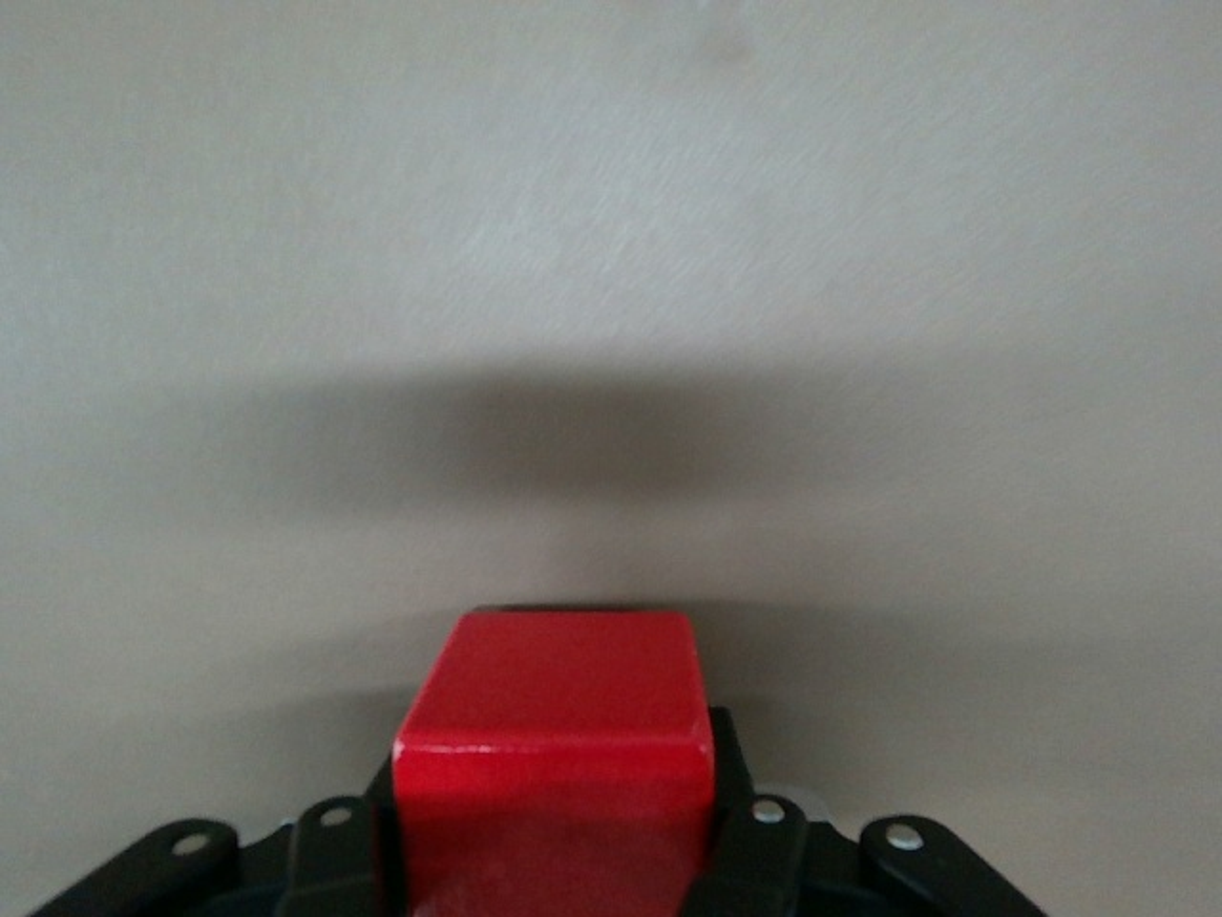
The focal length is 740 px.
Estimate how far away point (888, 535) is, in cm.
15.8
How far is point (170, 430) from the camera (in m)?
0.153
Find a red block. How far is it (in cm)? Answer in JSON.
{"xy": [554, 746], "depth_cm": 11.2}
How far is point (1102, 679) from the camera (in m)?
0.164
